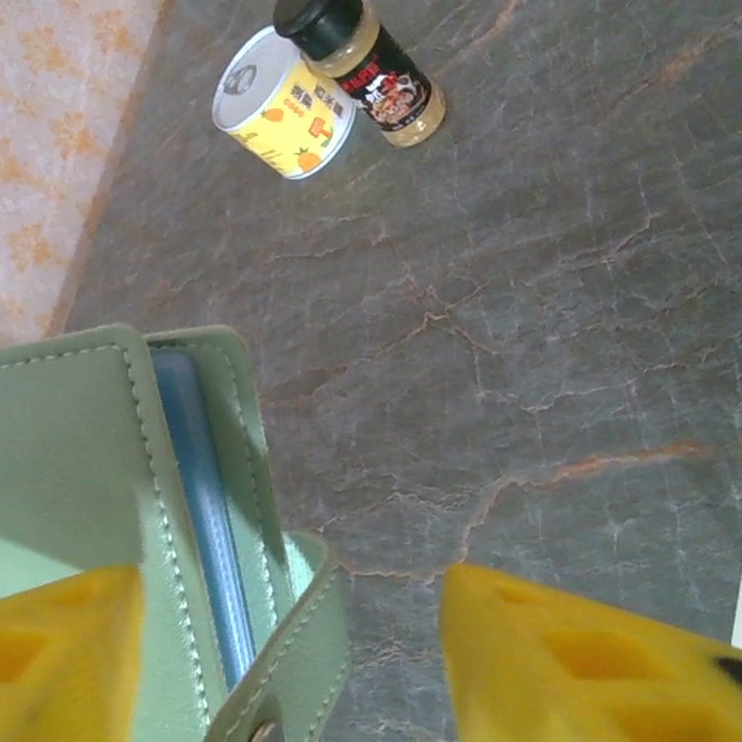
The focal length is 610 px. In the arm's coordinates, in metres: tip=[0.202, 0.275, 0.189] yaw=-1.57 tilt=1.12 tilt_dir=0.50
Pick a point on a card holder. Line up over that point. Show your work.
Card holder: pixel (13, 470)
Going straight down, the gripper lands at: (648, 627)
Gap right in the picture ~ -0.033 m
Gap up in the picture ~ 0.019 m
Picture right, in the arm's axes = (cos(yaw), sin(yaw)) = (cos(-1.57), sin(-1.57)) = (0.001, -1.000)
Picture up, in the arm's axes = (-sin(yaw), cos(yaw)) = (1.000, 0.001)
Move = gap right * picture right + gap up * picture up = -0.033 * (0.001, -1.000) + 0.019 * (1.000, 0.001) = (0.019, 0.033) m
New position = tip + move = (0.202, 0.275) + (0.019, 0.033) = (0.221, 0.308) m
Distance to move = sqrt(0.019**2 + 0.033**2) = 0.038 m
Lined up before the move (within 0.02 m)? 0.038 >= 0.02, so no
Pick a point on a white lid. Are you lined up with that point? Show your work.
White lid: pixel (257, 70)
Going straight down, the gripper lands at: (648, 627)
Gap right in the picture ~ -0.128 m
Gap up in the picture ~ 0.328 m
Picture right, in the arm's axes = (cos(yaw), sin(yaw)) = (cos(-1.57), sin(-1.57)) = (0.001, -1.000)
Picture up, in the arm's axes = (-sin(yaw), cos(yaw)) = (1.000, 0.001)
Move = gap right * picture right + gap up * picture up = -0.128 * (0.001, -1.000) + 0.328 * (1.000, 0.001) = (0.328, 0.128) m
New position = tip + move = (0.202, 0.275) + (0.328, 0.128) = (0.530, 0.403) m
Distance to move = sqrt(0.328**2 + 0.128**2) = 0.352 m
Lined up (within 0.02 m)? 0.352 >= 0.02, so no
